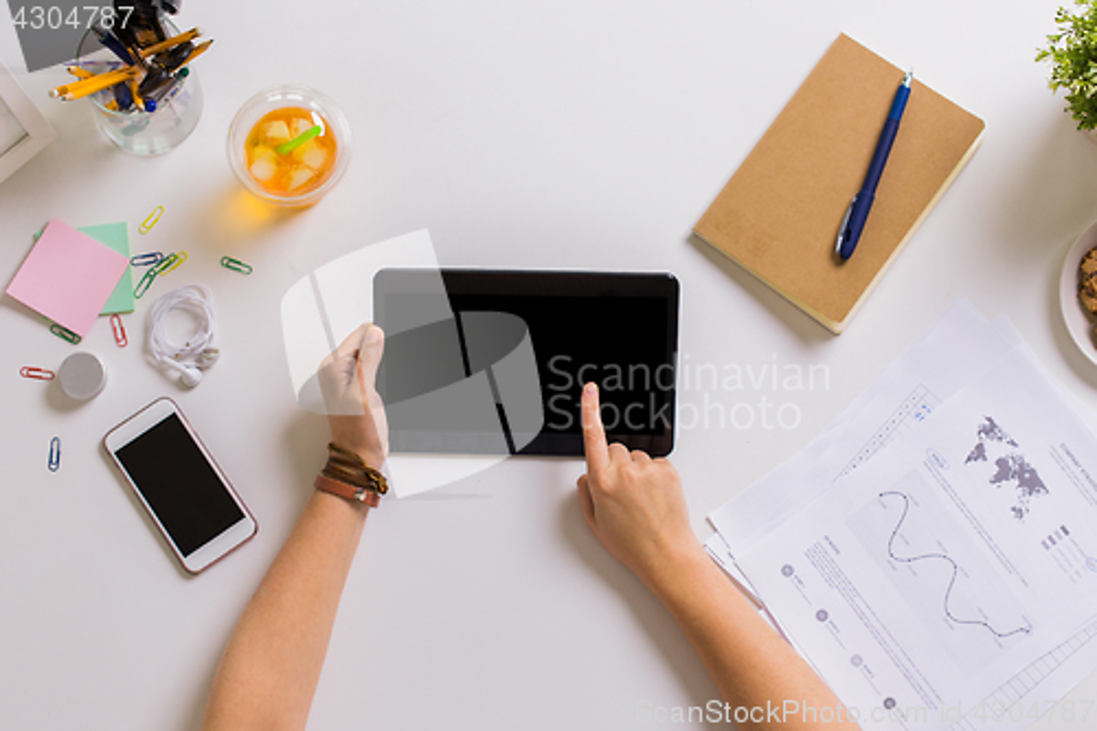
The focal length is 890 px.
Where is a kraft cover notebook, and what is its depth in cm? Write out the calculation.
Location: (830, 176)
Endpoints: (758, 277), (922, 84)
Size in pixels = √((922 - 758)² + (277 - 84)²) = 253 px
Real size ≈ 20.5 cm
Depth = focal length · real size / size in pixels = 890 · 20.5 / 253 = 72.1 cm
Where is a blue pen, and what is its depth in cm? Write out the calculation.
Location: (872, 176)
Endpoints: (841, 255), (911, 71)
Size in pixels = √((911 - 841)² + (255 - 71)²) = 197 px
Real size ≈ 15.6 cm
Depth = focal length · real size / size in pixels = 890 · 15.6 / 197 = 70.5 cm
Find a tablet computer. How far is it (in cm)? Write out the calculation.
Location: (525, 358)
Endpoints: (382, 358), (676, 358)
Size in pixels = 676 - 382 = 294 px
Real size ≈ 23.5 cm
Depth = focal length · real size / size in pixels = 890 · 23.5 / 294 = 71.1 cm
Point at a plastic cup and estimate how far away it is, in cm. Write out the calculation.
Location: (279, 135)
Endpoints: (229, 148), (349, 143)
Size in pixels = √((349 - 229)² + (148 - 143)²) = 120 px
Real size ≈ 9.6 cm
Depth = focal length · real size / size in pixels = 890 · 9.6 / 120 = 71.2 cm
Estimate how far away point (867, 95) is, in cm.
72.6
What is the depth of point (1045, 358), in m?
0.721
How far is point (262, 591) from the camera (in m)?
0.700
